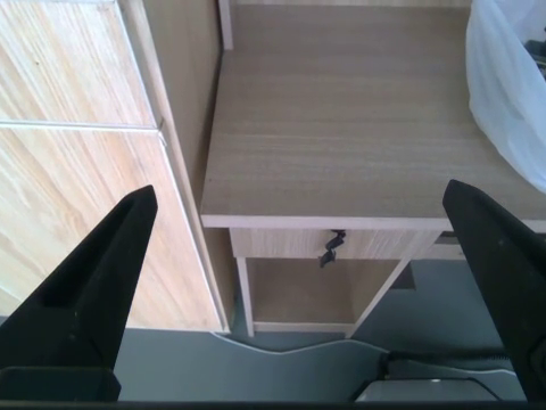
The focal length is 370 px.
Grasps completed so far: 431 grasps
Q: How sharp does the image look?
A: It looks a little soft, but the main surfaces are easy to make out.
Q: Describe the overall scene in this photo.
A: The view looks down on a light wood-grain desk or shelf, with a pale wooden cabinet on the left and white translucent plastic at the upper right. Below the desktop is a narrow wooden unit with an open compartment, standing on a grey floor with a thin pale cable running across it. Two dark gripper fingers reach in from the lower left and lower right.
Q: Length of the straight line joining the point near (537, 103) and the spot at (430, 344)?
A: 827 mm
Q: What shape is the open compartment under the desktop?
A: Roughly rectangular
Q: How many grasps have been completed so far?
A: 431 grasps
